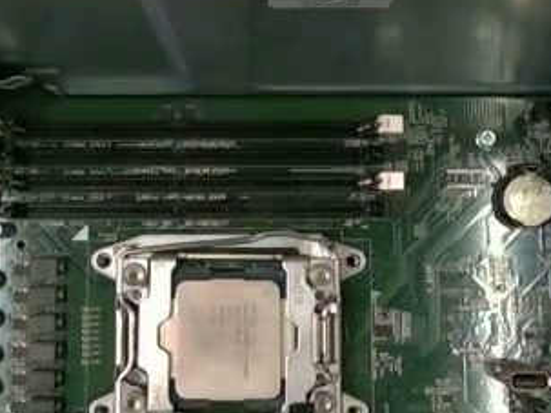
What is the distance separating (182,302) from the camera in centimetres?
26.6

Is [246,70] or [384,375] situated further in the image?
[384,375]

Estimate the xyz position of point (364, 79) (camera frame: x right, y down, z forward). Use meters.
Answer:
(0.030, -0.044, 0.246)

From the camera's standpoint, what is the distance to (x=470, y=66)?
9.29 inches

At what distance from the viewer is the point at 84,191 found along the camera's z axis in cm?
27.2

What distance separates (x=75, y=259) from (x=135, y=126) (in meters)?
0.055

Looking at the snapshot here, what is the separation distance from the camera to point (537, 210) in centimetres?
27.5

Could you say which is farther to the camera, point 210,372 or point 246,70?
point 210,372

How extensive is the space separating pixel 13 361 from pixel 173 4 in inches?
6.57

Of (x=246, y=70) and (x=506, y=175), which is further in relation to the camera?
(x=506, y=175)

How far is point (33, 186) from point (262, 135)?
0.089 meters

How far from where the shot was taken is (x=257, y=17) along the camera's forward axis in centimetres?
18.1

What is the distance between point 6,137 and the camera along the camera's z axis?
0.861ft

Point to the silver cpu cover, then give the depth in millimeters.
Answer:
(133, 328), 267 millimeters

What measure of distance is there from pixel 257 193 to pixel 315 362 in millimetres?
66

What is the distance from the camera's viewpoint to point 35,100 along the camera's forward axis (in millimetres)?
273

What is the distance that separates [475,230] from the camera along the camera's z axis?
0.917 feet

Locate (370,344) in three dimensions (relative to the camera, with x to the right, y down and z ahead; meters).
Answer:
(0.035, 0.051, 0.276)
